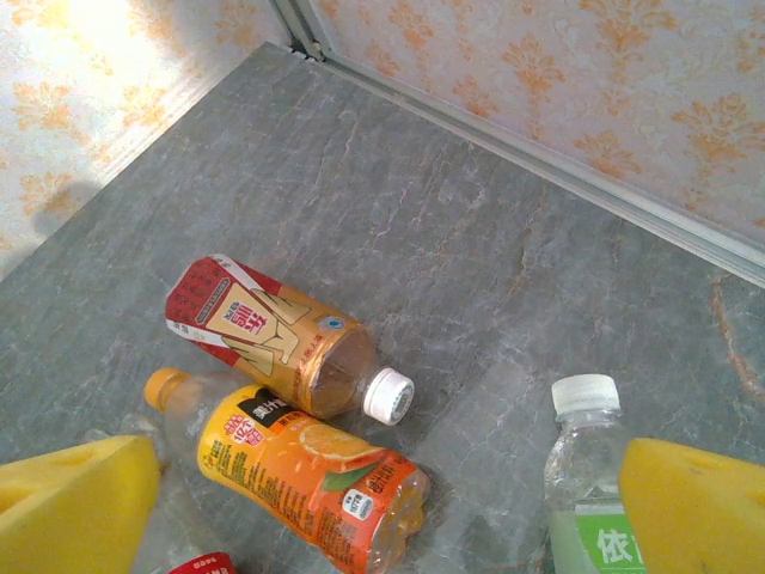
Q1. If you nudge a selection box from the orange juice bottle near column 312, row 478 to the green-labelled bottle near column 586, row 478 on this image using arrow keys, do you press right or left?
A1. right

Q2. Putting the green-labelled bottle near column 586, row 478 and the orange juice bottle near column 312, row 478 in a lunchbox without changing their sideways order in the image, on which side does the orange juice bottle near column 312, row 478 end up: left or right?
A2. left

